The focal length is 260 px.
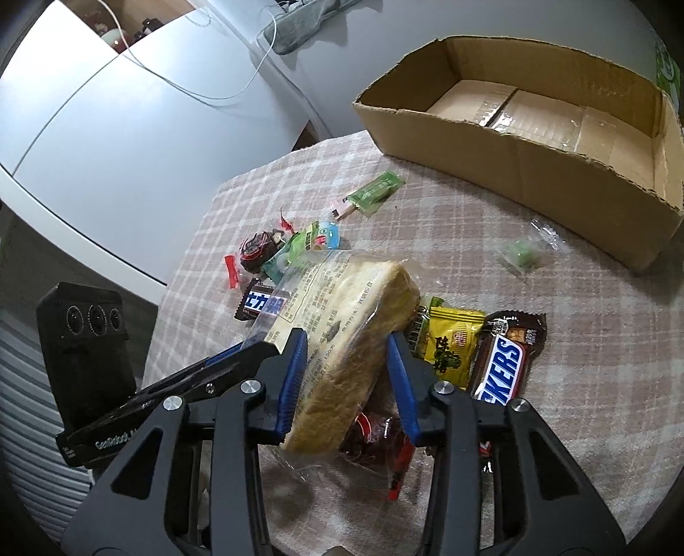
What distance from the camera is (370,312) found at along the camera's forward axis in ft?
0.362

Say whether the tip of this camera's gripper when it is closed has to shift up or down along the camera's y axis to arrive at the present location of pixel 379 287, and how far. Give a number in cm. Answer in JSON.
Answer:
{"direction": "up", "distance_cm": 2.9}

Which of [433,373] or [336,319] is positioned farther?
[336,319]

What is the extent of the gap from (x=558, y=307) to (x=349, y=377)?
0.391 ft

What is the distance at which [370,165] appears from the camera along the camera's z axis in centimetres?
24.3

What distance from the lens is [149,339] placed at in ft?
1.185

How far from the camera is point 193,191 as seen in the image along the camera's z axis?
0.439 m

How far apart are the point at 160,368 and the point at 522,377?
40.8 centimetres

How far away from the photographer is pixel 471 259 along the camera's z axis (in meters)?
0.152

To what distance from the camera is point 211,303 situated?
0.273 m

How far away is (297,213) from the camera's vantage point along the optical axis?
26.7cm

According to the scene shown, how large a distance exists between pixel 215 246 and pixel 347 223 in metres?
0.220

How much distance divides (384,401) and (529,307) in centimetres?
9.7

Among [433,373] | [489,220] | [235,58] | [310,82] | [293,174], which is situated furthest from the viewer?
[310,82]

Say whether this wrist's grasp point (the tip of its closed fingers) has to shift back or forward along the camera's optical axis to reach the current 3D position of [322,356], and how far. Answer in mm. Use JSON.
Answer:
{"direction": "back", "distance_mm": 20}

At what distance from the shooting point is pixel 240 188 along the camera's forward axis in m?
0.387

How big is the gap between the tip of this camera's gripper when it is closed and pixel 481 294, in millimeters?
83

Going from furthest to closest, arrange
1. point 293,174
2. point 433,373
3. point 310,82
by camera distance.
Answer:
1. point 310,82
2. point 293,174
3. point 433,373

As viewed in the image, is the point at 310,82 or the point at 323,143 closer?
the point at 323,143

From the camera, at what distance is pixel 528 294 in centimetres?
12.3

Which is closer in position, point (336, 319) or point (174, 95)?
point (336, 319)

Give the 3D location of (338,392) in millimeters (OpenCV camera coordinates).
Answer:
(-2, 52, 104)

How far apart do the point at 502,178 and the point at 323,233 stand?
0.447 ft

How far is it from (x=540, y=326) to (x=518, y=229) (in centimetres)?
6.6

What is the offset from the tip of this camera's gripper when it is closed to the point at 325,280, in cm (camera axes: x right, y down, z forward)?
(-1.0, -3.1, 0.7)

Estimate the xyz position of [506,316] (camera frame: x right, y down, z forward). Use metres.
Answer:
(0.086, 0.024, 0.119)

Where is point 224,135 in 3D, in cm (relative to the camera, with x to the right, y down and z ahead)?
(-26.2, -29.8, 48.7)
